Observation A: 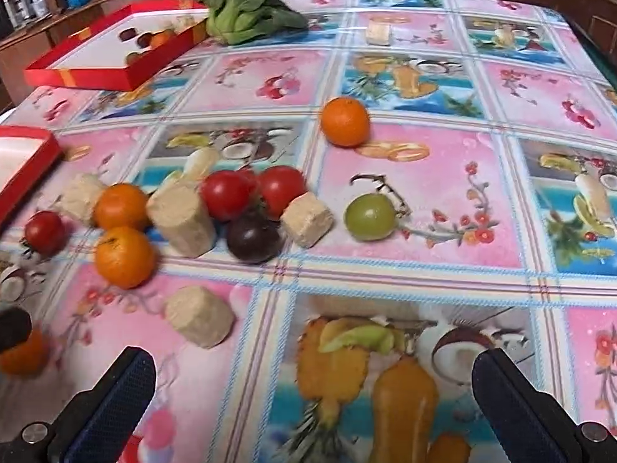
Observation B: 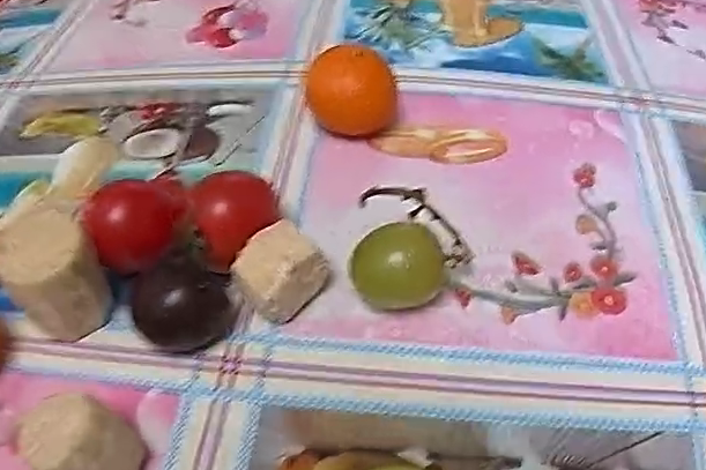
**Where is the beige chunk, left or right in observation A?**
Left.

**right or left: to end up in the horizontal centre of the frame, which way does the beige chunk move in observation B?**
Right.

